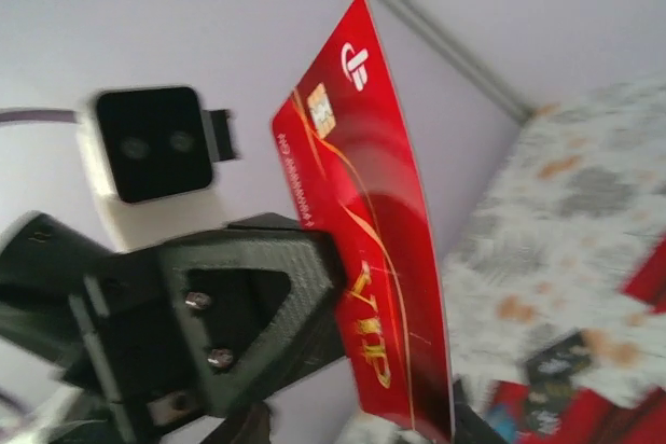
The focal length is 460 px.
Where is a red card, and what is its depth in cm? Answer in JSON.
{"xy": [342, 140], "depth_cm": 10.3}
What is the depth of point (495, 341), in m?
0.607
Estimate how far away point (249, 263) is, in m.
0.134
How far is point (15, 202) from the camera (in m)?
0.641
